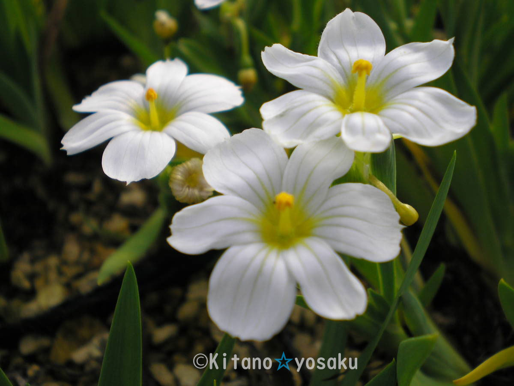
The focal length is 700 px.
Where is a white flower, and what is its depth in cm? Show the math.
Position in the image: (285, 231)
Edge pixels: (175, 248), (398, 215)
Size in pixels = √((398 - 175)² + (248 - 215)²) = 225 px
Actual size ≈ 1.9 cm
Depth = focal length · actual size / size in pixels = 700 · 1.9 / 225 = 5.9 cm
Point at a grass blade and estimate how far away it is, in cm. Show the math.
Position in the image: (133, 246)
Edge pixels: (98, 283), (165, 210)
Size in pixels = √((165 - 98)² + (283 - 210)²) = 99 px
Actual size ≈ 1.3 cm
Depth = focal length · actual size / size in pixels = 700 · 1.3 / 99 = 9.2 cm
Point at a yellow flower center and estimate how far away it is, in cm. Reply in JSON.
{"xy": [285, 222], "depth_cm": 6.2}
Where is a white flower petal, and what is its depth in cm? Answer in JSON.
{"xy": [251, 292], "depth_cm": 5.7}
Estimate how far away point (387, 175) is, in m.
0.07
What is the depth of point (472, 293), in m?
0.09
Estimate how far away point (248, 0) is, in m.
0.10
